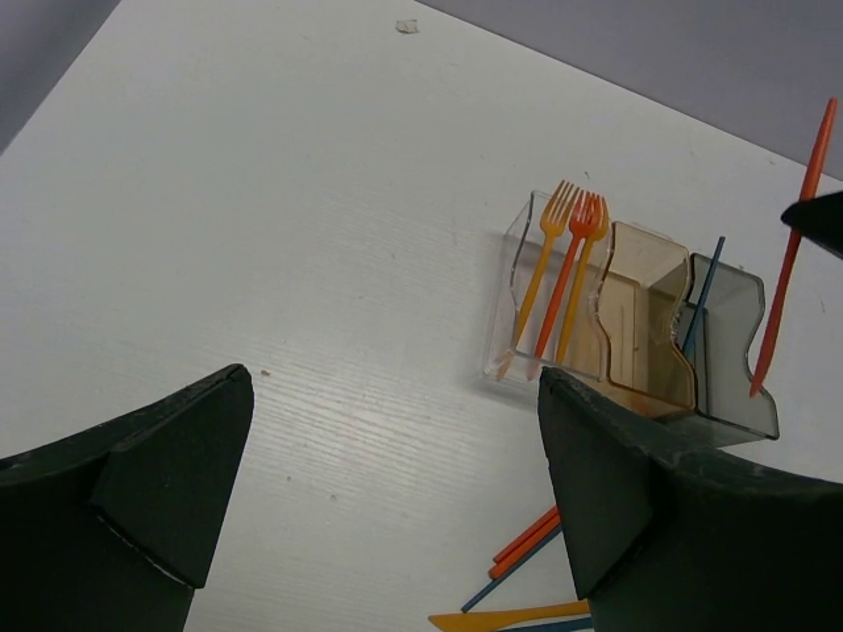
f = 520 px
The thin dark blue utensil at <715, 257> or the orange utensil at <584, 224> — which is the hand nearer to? Of the thin dark blue utensil at <715, 257> and the orange utensil at <584, 224>, the one the claw is nearest to is the orange utensil.
